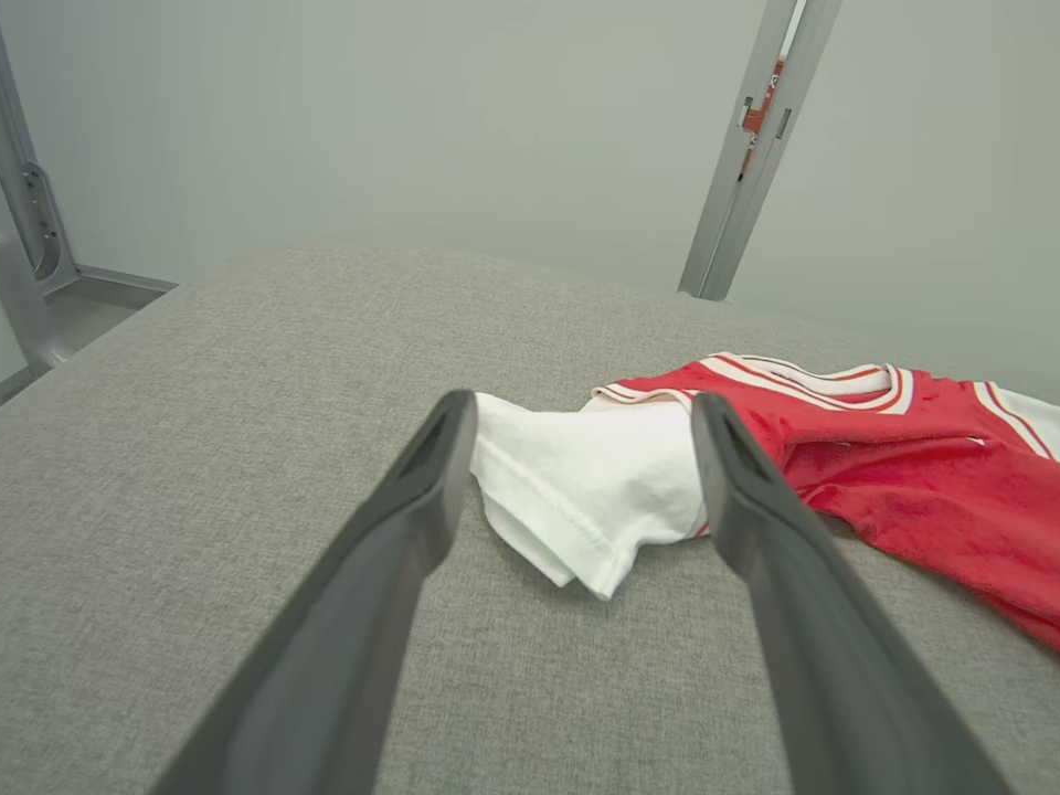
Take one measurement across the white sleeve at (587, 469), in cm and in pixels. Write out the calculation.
Real size ≈ 7.2 cm
Endpoints: (583, 583), (590, 404)
Apparent size = √((590 - 583)² + (583 - 404)²) = 179 px
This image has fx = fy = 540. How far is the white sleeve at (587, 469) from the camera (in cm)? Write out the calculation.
Depth = focal length · real size / apparent size = 540 · 7.2 / 179 = 21.7 cm
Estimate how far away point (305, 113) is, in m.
0.702
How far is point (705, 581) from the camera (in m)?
0.223
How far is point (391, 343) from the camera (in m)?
0.322
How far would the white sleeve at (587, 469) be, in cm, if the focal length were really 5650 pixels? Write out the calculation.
Depth = focal length · real size / apparent size = 5650 · 7.2 / 179 = 227.3 cm
